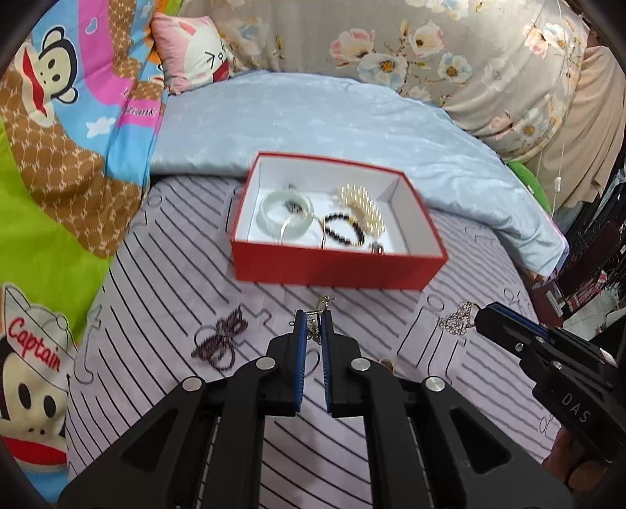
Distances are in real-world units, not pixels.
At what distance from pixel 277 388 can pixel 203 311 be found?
7.17 inches

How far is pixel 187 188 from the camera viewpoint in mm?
339

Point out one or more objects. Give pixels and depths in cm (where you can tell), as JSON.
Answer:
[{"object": "light blue quilt", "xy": [332, 125], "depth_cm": 50.8}, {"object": "small earring", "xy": [317, 313]}, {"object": "pale jade bangle", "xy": [286, 213]}, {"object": "colourful monkey-print blanket", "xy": [58, 137]}, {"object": "dark purple bead bracelet", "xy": [221, 341]}, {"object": "open red box", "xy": [336, 270], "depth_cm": 24.2}]

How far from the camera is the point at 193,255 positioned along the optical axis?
0.262 meters

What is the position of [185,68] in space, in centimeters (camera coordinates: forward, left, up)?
(53.8, 42.7, 62.1)

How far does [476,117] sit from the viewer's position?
83.7 cm

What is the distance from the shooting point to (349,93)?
2.600 ft

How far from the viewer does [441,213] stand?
40.9 cm

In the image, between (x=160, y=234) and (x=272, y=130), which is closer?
(x=160, y=234)

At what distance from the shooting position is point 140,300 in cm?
21.0

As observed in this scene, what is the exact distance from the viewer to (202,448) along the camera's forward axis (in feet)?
0.161

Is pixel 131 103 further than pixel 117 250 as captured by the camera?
Yes

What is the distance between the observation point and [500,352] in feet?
0.770

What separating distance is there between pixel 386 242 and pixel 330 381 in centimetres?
28.3

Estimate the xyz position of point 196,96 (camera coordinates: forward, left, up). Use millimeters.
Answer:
(556, 356, 479)

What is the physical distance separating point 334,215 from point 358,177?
0.078 meters

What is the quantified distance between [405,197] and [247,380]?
1.137ft

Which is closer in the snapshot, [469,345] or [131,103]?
[469,345]
